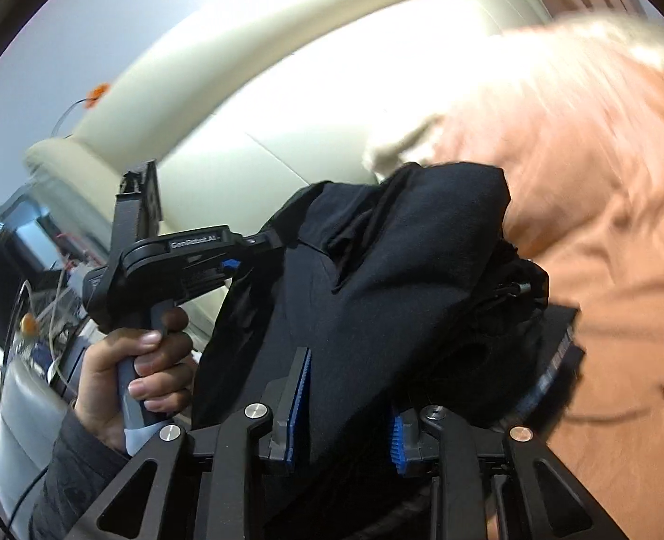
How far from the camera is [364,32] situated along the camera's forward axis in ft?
1.764

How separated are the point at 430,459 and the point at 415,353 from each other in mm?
32

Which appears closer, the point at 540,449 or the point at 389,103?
the point at 540,449

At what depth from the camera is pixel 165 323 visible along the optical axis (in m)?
0.184

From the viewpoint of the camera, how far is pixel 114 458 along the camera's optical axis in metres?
0.152

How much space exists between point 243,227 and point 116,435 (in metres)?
0.399

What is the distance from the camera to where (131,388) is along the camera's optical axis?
6.36 inches

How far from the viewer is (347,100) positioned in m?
0.532

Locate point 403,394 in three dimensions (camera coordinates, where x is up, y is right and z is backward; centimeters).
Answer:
(-3.9, 2.2, -8.7)

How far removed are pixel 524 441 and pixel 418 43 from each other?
2.642 feet

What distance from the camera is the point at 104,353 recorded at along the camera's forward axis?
163 millimetres

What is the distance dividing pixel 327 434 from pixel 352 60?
673 millimetres

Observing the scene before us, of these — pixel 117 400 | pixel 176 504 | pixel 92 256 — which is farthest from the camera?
pixel 92 256

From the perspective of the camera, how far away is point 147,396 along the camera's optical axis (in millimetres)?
167

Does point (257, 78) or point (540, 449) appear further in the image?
point (257, 78)

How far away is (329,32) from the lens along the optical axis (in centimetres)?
51.8

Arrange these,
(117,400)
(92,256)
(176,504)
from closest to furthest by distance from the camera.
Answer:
1. (176,504)
2. (117,400)
3. (92,256)

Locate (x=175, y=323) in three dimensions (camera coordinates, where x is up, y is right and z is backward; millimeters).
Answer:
(-36, -110, -191)

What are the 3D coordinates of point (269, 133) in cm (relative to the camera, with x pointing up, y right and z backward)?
(24.5, -11.3, -50.0)

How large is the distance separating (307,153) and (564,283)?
1.482 feet

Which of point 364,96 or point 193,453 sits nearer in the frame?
point 193,453

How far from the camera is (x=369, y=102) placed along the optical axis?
541 millimetres

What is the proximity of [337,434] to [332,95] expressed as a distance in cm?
59.1
